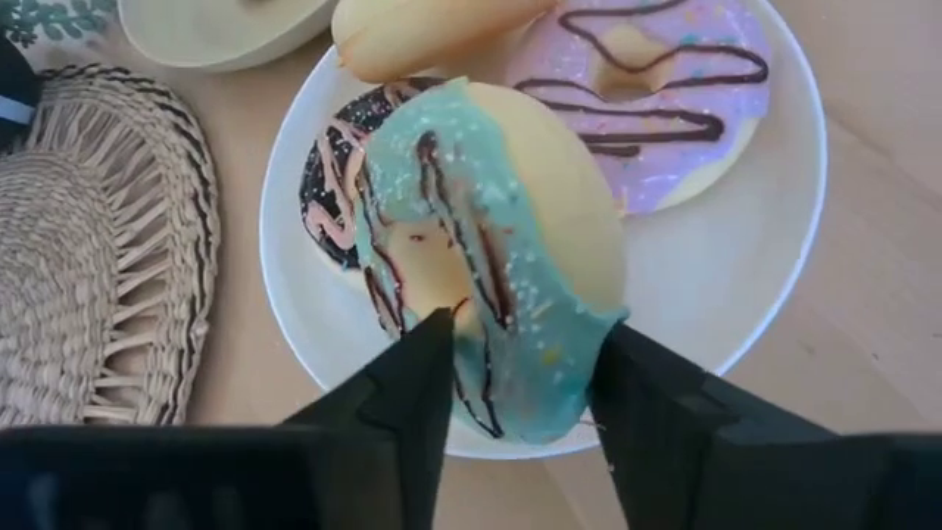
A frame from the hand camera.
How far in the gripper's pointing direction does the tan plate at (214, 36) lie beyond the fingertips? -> 19.9 cm.
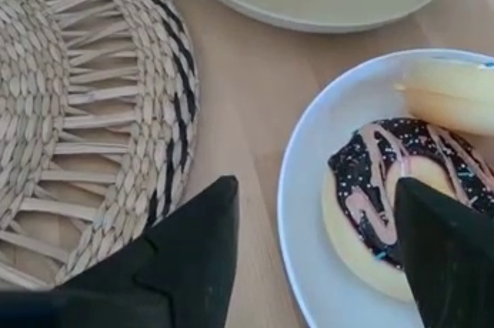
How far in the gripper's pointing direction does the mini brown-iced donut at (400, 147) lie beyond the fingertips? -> 9.7 cm.
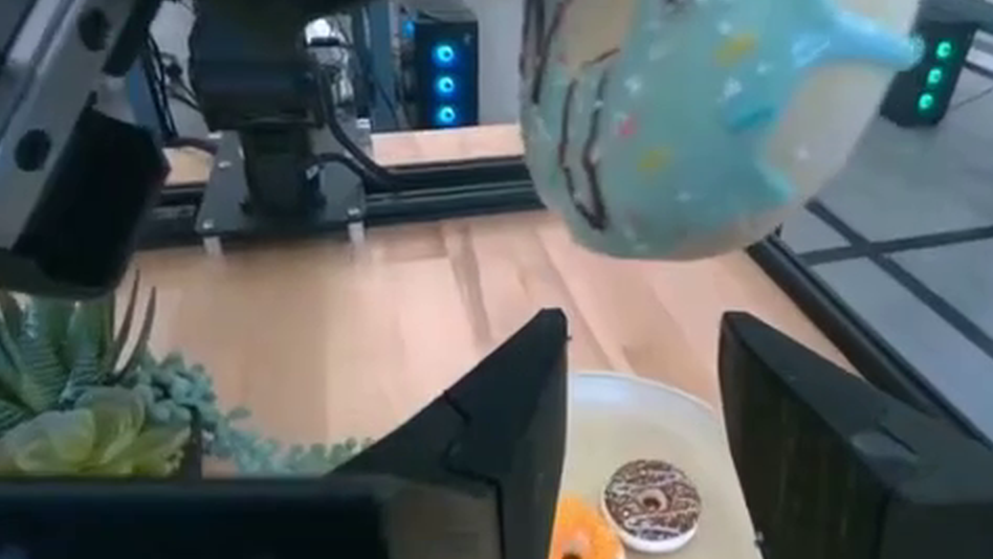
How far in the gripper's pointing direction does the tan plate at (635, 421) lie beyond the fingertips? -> 22.9 cm.
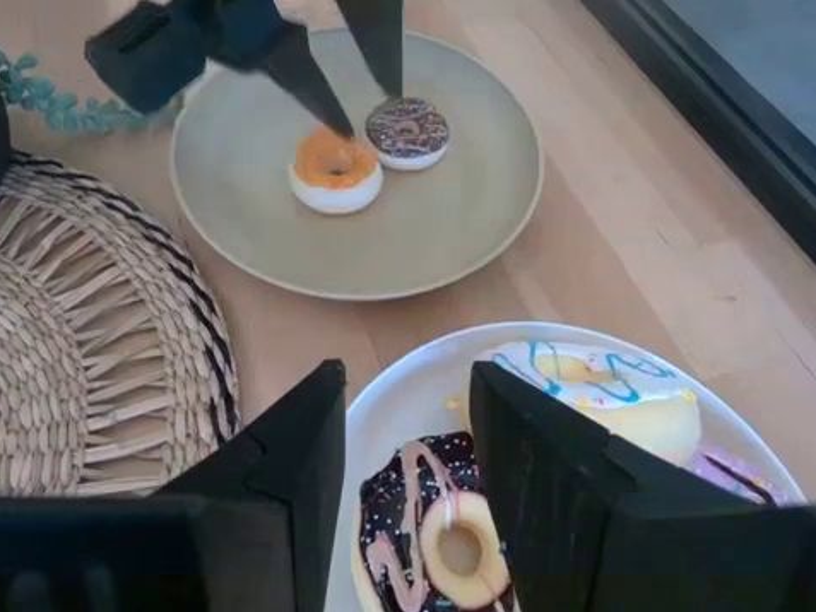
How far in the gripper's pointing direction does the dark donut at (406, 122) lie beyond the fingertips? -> 23.4 cm.
